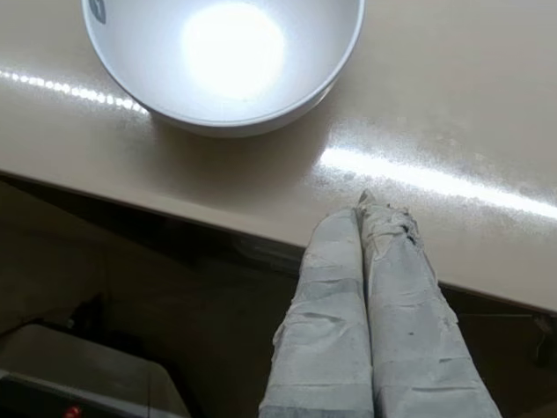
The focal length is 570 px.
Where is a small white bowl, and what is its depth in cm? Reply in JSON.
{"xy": [223, 11], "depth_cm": 28.3}
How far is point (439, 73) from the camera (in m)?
0.30
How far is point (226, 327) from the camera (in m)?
1.25
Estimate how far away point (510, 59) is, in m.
0.30
